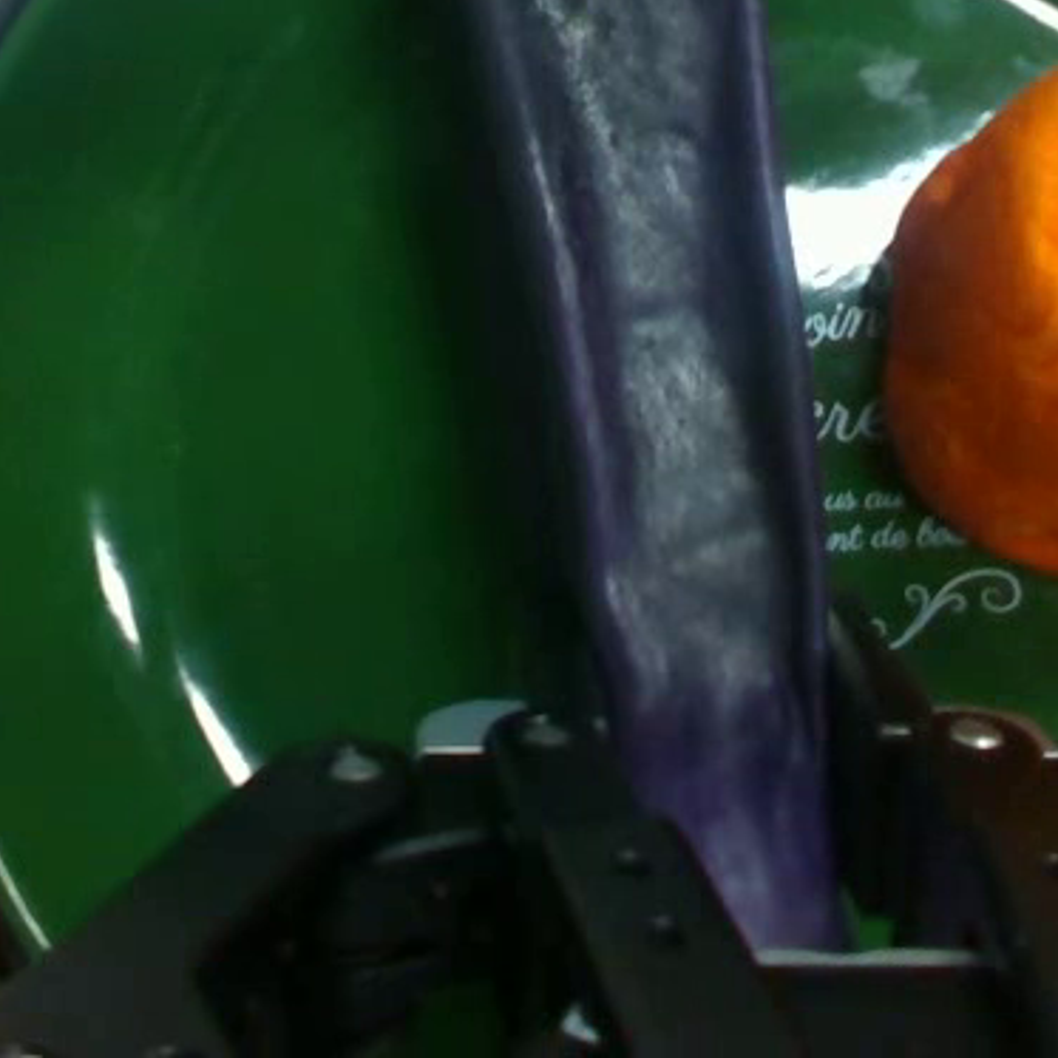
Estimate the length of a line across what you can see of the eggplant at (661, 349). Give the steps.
Actual size ≈ 2.6 cm
Edges: (556, 370), (798, 323)
Size in the image = √((798 - 556)² + (370 - 323)²) = 247 px
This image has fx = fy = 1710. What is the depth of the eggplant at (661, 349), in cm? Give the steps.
Depth = focal length · actual size / size in the image = 1710 · 2.6 / 247 = 18.0 cm
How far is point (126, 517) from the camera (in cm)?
22.7
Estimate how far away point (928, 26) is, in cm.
23.8
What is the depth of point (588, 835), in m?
0.117
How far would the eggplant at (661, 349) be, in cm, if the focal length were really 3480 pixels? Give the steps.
Depth = focal length · actual size / size in the image = 3480 · 2.6 / 247 = 36.6 cm
